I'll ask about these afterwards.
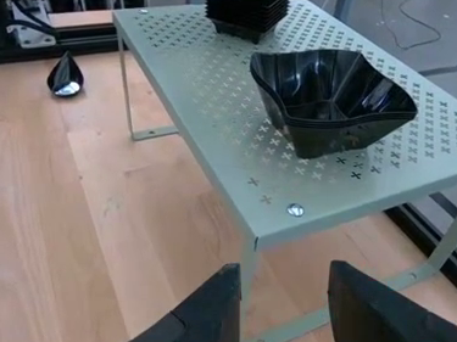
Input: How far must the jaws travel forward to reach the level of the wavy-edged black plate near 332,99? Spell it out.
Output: twenty-one centimetres
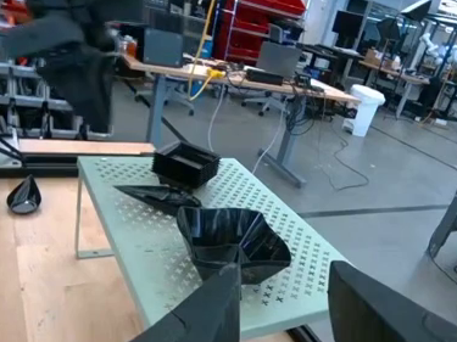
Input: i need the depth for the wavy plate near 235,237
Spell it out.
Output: thirty-nine centimetres
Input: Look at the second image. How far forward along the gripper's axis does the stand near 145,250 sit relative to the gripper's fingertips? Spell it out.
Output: twenty-three centimetres
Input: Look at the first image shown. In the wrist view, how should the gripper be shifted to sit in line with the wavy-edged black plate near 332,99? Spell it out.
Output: right by six centimetres; up by three centimetres
